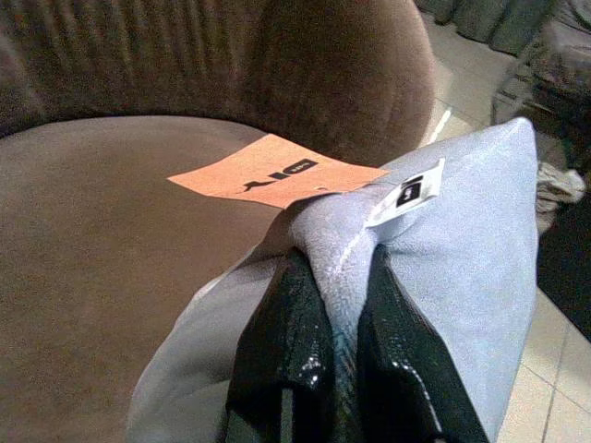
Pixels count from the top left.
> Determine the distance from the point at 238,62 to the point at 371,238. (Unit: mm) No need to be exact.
Around 628 mm.
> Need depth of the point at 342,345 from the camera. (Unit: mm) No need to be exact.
Its depth is about 65 mm.
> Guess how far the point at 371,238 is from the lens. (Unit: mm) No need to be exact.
About 82 mm from the camera.
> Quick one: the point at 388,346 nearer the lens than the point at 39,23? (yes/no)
Yes.
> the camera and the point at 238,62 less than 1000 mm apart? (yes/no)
Yes.
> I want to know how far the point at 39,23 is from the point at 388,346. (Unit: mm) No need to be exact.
Approximately 656 mm.
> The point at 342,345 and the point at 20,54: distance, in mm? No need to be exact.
I'd say 653 mm.
